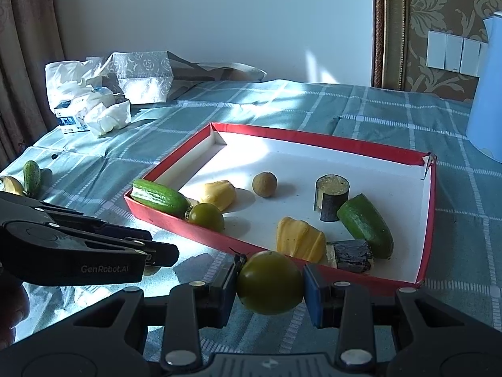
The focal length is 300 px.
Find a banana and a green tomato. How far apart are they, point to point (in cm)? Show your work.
Banana: at (11, 183), depth ≈ 37.5 cm
Green tomato: at (269, 283), depth ≈ 12.4 cm
Offset across the image ≈ 44.9 cm
Depth offset = 37.5 - 12.4 = 25.1 cm
Straight-line distance = √(offset across the image² + depth offset²) = √(44.9² + 25.1²) = 51.4 cm
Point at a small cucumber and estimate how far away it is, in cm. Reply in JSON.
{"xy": [31, 173], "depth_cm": 40.2}
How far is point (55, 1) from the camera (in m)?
0.845
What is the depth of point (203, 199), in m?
0.313
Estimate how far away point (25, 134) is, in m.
0.866
